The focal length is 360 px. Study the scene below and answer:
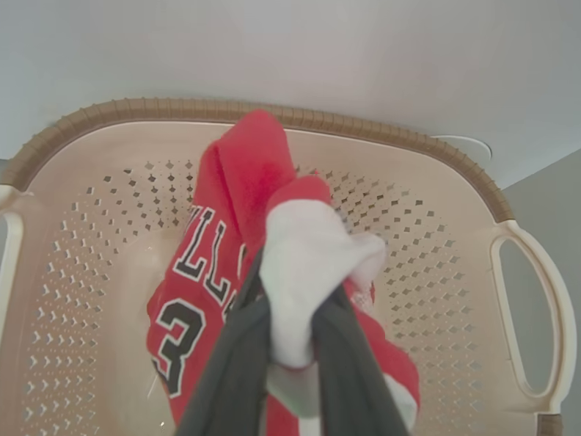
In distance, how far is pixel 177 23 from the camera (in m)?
0.166

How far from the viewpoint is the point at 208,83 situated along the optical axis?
0.203 m

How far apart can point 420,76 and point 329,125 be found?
59 mm

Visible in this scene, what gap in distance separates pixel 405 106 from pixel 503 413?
0.190 meters

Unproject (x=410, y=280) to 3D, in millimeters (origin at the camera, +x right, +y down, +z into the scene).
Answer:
(93, 49, 275)

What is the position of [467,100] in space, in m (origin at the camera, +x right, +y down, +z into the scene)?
(0.113, -0.074, 0.226)

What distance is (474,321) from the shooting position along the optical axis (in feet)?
0.739

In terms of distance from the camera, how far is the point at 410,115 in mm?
239

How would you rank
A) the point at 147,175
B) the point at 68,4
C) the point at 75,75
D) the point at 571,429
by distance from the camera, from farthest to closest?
the point at 571,429 → the point at 147,175 → the point at 75,75 → the point at 68,4

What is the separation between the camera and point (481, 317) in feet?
0.725

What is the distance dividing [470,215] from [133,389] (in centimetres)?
27.6

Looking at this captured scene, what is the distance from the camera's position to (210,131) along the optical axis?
224 millimetres

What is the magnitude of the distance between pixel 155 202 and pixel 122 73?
11.3cm

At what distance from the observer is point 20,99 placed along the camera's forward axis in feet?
0.685

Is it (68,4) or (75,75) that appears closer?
(68,4)

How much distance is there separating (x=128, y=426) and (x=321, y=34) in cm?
29.3

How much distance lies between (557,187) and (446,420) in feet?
1.444

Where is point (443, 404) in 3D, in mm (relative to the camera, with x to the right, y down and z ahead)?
(99, 120, 226)

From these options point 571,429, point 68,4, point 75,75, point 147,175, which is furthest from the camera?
point 571,429

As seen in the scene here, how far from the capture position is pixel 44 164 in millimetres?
203

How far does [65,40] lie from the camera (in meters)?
0.172

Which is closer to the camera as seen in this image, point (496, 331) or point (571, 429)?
point (496, 331)

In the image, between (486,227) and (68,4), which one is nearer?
(68,4)
